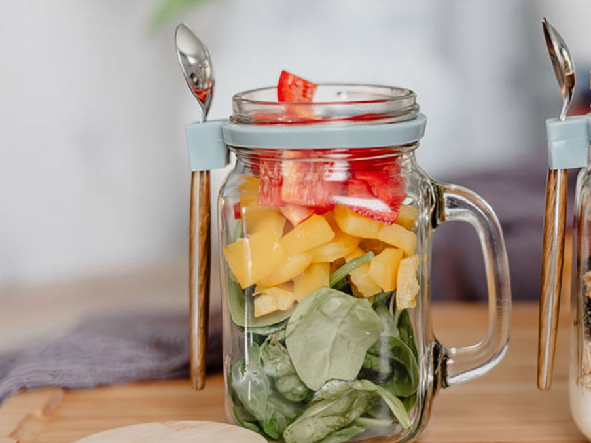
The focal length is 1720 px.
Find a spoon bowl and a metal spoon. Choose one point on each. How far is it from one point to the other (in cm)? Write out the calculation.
Spoon bowl: at (559, 64), depth ≈ 61.6 cm
Metal spoon: at (553, 218), depth ≈ 63.4 cm
Offset across the image ≈ 5.5 cm
Depth offset = 63.4 - 61.6 = 1.8 cm
Distance = √(offset across the image² + depth offset²) = √(5.5² + 1.8²) = 5.8 cm
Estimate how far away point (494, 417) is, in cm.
67.8
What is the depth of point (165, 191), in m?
1.227
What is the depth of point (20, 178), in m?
1.081
